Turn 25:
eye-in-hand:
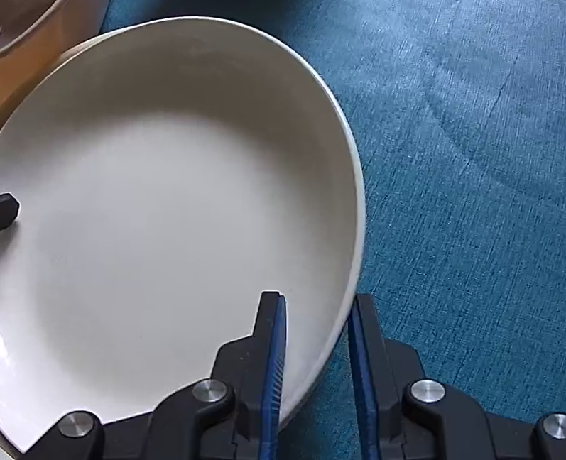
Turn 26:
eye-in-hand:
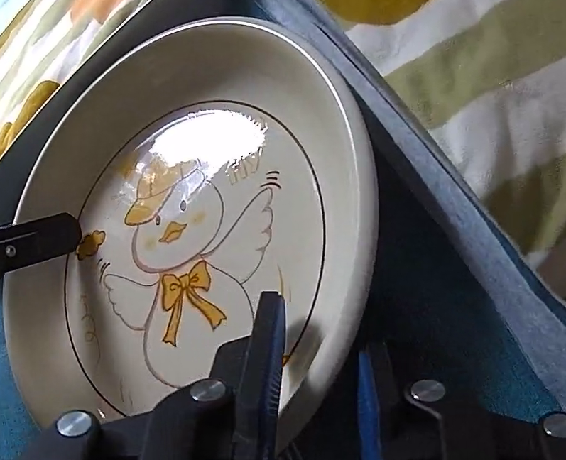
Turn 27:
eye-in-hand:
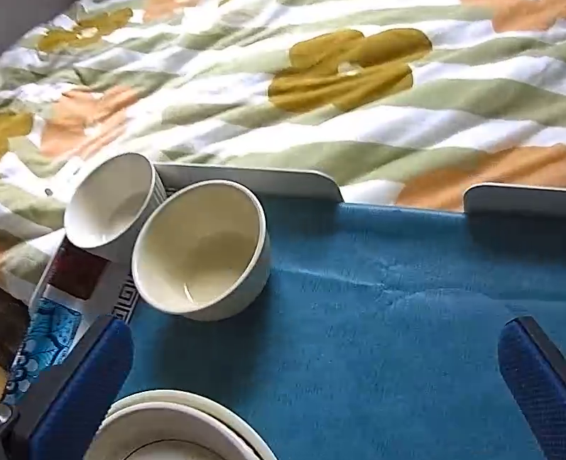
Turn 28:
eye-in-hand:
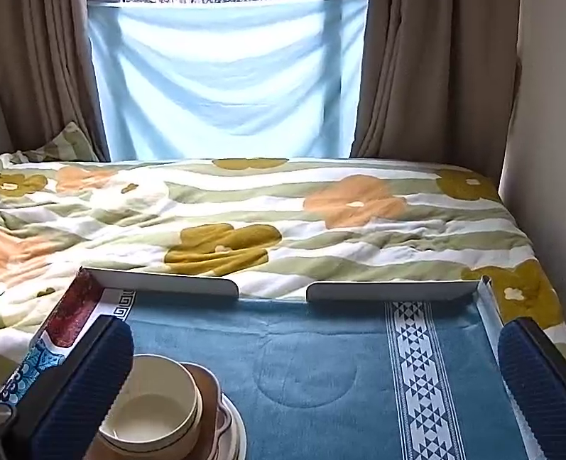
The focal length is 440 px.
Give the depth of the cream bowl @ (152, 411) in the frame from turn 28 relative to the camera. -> 16.7 inches
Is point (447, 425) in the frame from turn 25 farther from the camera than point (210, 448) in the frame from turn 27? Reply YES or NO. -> NO
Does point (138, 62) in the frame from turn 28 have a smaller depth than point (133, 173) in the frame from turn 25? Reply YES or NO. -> NO
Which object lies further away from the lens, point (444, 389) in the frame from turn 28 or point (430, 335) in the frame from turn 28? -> point (430, 335) in the frame from turn 28
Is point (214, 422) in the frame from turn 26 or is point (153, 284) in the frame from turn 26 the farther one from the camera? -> point (153, 284) in the frame from turn 26
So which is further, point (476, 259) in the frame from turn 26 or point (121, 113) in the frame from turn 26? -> point (121, 113) in the frame from turn 26
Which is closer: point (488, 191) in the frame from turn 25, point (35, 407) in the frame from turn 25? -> point (35, 407) in the frame from turn 25
